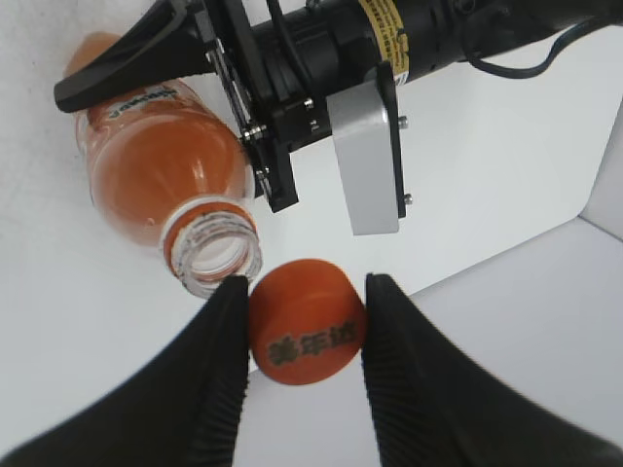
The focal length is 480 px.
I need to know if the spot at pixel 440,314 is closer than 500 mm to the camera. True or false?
False.
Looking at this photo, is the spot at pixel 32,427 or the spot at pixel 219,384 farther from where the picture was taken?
The spot at pixel 32,427.
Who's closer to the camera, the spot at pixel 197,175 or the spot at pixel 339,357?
The spot at pixel 339,357.
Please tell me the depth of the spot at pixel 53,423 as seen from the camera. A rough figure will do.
Approximately 454 mm.
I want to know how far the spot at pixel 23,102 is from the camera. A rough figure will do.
Approximately 311 mm.
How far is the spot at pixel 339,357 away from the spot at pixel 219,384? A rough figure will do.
Approximately 37 mm.
